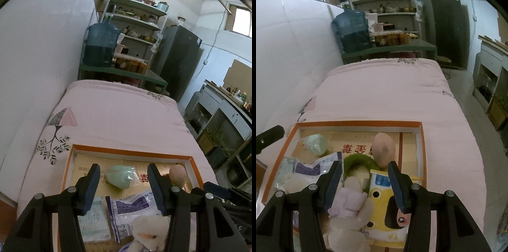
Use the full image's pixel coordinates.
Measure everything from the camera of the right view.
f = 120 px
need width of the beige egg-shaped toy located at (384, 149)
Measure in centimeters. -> around 4 centimeters
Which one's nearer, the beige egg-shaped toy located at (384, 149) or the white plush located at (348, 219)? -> the white plush
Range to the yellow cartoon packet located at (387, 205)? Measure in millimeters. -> around 135 millimeters
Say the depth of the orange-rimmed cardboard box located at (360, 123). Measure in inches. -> around 9 inches
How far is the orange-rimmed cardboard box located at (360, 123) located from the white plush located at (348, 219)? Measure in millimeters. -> around 171 millimeters
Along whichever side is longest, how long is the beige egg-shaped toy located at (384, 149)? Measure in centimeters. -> around 6 centimeters
